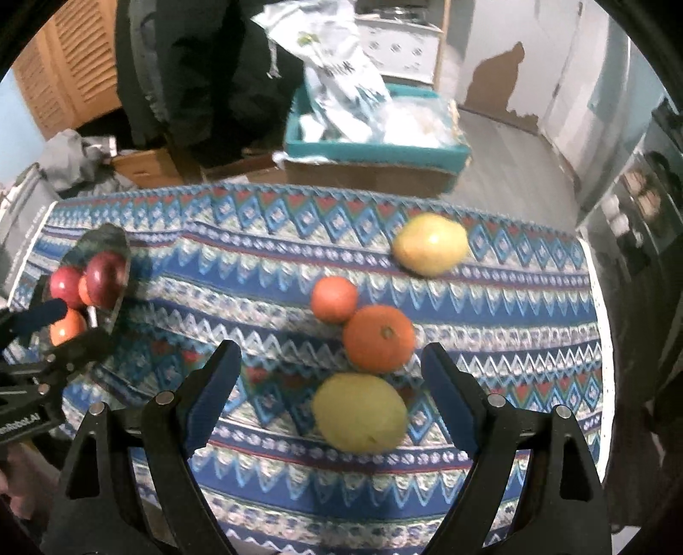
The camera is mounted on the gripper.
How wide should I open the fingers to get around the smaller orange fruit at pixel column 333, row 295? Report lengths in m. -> around 0.04 metres
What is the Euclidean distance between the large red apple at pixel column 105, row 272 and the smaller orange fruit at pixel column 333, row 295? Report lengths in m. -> around 0.27 metres
